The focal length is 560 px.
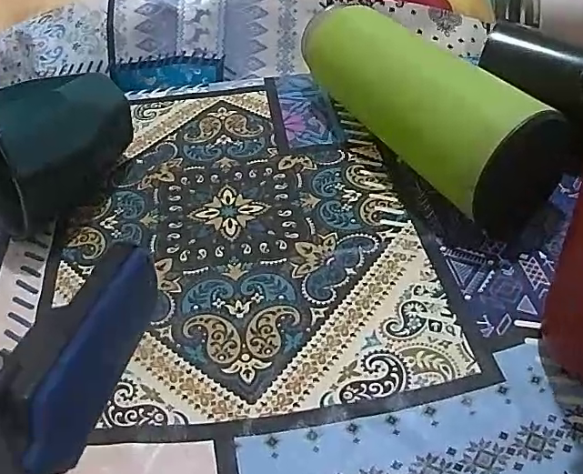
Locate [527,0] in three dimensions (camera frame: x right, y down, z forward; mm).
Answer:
(153, -149, 315)

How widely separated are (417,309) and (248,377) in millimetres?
75

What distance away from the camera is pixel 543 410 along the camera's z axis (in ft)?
0.617

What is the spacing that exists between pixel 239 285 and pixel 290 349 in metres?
0.042

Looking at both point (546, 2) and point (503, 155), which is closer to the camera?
point (503, 155)

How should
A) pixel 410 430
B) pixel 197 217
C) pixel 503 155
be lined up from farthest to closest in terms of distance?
pixel 197 217 → pixel 503 155 → pixel 410 430

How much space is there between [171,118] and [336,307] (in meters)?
0.179

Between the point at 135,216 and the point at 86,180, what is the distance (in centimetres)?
3.1

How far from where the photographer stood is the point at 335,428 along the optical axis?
0.195 m

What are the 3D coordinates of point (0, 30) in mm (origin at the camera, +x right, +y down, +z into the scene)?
(-336, -205, 538)

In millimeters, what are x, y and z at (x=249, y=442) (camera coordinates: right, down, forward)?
(-17, 75, 193)

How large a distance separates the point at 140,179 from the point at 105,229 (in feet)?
0.137

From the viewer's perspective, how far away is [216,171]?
1.009 feet

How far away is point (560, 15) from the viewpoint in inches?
12.19

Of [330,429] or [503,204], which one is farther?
[503,204]

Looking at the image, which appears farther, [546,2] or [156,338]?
[546,2]

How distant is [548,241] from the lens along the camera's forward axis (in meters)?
0.250

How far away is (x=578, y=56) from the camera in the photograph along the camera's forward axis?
26.3cm

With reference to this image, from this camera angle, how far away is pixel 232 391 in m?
0.209

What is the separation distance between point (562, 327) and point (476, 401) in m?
0.042

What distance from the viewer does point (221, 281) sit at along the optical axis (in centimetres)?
25.0

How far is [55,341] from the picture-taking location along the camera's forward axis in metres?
0.089

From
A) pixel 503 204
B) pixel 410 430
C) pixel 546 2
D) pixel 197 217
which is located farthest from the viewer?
pixel 546 2
